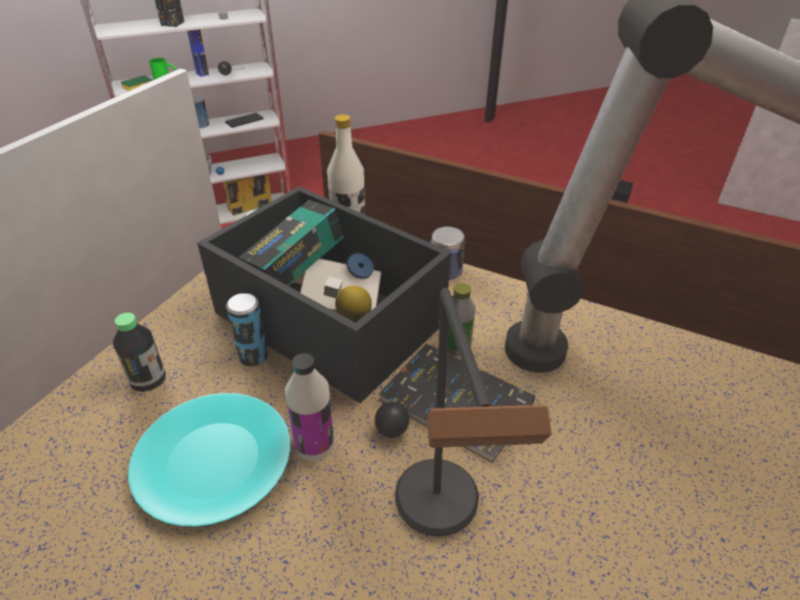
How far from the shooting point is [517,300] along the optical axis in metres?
1.24

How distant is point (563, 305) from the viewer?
98.8cm

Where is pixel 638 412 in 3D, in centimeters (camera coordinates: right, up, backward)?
(40.3, -19.0, -101.6)

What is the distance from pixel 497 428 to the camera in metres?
0.45

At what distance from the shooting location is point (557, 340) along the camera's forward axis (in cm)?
109.7

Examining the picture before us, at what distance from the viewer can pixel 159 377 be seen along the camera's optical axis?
104.6 centimetres

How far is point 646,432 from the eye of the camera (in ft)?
3.23

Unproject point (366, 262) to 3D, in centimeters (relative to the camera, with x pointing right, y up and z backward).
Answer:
(-6.5, 7.3, -116.9)

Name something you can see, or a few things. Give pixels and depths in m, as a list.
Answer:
- bottle [309,410]: 0.859 m
- gear [356,270]: 1.149 m

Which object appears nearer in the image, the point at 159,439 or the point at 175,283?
the point at 159,439

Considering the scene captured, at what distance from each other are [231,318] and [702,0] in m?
4.39

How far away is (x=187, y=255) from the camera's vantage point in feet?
5.20

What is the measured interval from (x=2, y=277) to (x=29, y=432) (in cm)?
34.4

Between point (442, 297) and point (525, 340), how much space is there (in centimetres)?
43.2

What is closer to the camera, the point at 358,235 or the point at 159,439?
the point at 159,439

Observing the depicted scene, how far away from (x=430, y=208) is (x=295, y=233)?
1.727ft

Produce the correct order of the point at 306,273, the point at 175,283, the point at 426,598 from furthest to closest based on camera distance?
the point at 175,283 > the point at 306,273 > the point at 426,598

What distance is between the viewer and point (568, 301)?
0.98 metres
